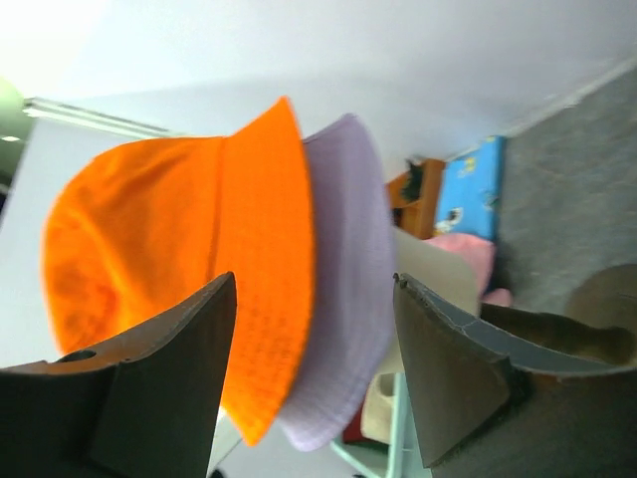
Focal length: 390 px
Is the surface at (447, 363) less than 15 cm out from the lens? -> yes
What is the direct line distance between the surface at (518, 246) and the surface at (70, 101)? Roughly is fine. -> 97 cm
Which is closer to where the photo was taken from, the surface at (101, 267) or the surface at (384, 79)? -> the surface at (101, 267)
Is the gap between the camera and the surface at (553, 93) smaller than 30 cm? -> no
Depth to the surface at (518, 246), please. Roughly is fine. -> 55 cm
How far does the camera sit from the surface at (534, 274)? Roughly is fine. -> 50 cm
How far into the scene is the surface at (70, 101), counting from the camera? Roughly is fine. -> 88 cm
